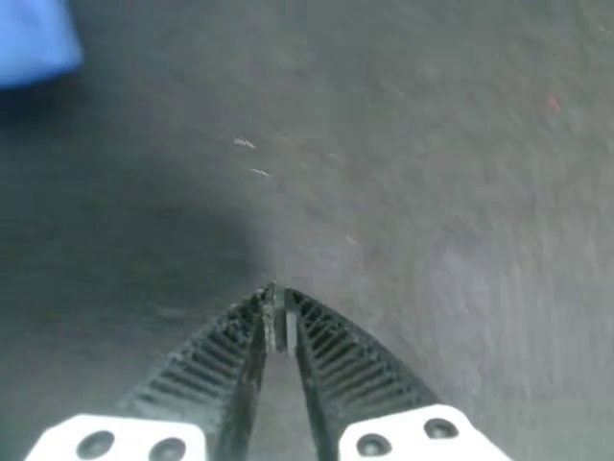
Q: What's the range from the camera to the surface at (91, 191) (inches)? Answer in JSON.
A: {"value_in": 5.6}
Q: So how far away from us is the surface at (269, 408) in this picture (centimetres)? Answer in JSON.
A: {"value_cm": 15.1}
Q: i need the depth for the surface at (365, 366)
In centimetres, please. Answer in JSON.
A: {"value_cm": 9.6}
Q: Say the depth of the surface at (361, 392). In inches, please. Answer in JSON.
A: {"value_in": 3.5}
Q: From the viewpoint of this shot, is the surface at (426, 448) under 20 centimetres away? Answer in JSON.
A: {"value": true}
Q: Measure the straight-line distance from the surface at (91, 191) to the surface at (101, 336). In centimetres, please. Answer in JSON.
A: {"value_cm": 5.0}
